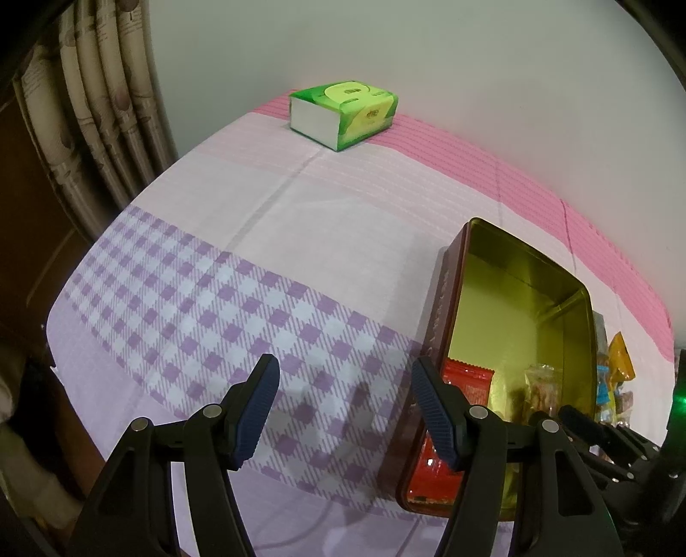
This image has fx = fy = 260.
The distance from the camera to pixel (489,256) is 23.6 cm.
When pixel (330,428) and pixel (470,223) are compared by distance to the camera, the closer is pixel (330,428).
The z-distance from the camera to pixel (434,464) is 13.8 cm.
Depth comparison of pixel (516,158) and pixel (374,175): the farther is pixel (516,158).
